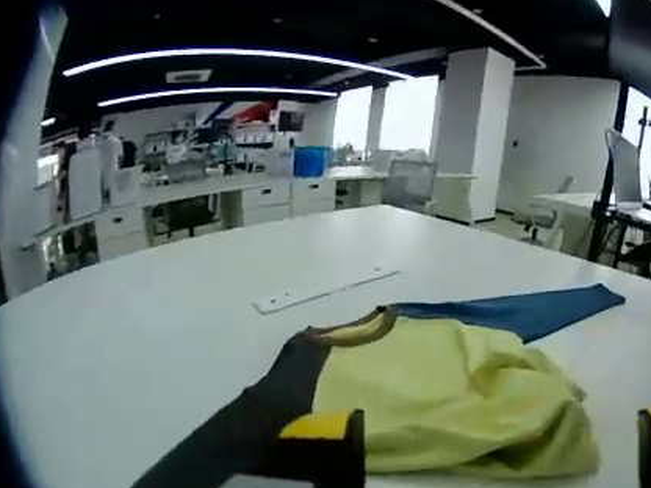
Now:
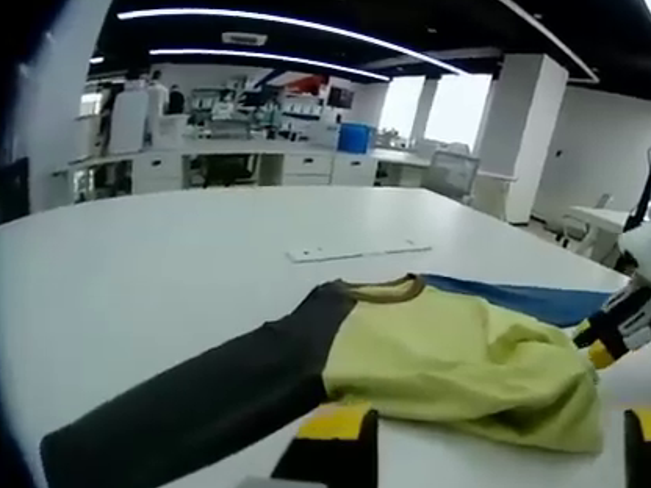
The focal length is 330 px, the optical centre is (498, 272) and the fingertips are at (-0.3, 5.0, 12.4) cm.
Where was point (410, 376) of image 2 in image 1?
[397, 428]
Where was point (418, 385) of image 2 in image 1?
[407, 437]
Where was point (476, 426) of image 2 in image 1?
[469, 467]
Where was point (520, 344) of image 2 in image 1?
[502, 371]
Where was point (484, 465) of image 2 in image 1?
out of view
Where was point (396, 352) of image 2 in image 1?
[378, 399]
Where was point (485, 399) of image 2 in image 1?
[476, 442]
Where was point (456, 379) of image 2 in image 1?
[444, 425]
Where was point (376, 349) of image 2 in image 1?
[357, 399]
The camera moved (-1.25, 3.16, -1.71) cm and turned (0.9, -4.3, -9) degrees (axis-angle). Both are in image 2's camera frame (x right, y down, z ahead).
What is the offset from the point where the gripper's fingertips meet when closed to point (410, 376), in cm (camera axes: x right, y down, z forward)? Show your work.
Same point in image 1: (397, 428)
Lens distortion: too large to triangulate
Estimated depth ≈ 26.2 cm
Right of the camera ≈ -7.4 cm
Down from the camera ≈ 8.8 cm
From the fingertips = (right, down, depth) - fingertips = (-7.4, 8.8, 26.2) - (-0.3, 5.0, 12.4) = (-7.1, 3.8, 13.8) cm
Would closing now pinch that exact spot? no
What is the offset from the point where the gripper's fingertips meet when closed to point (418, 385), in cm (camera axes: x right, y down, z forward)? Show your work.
Same point in image 1: (407, 437)
Lens distortion: too large to triangulate
Estimated depth ≈ 25.7 cm
Right of the camera ≈ -6.6 cm
Down from the camera ≈ 9.4 cm
From the fingertips = (right, down, depth) - fingertips = (-6.6, 9.4, 25.7) - (-0.3, 5.0, 12.4) = (-6.3, 4.4, 13.3) cm
Would closing now pinch that exact spot? no
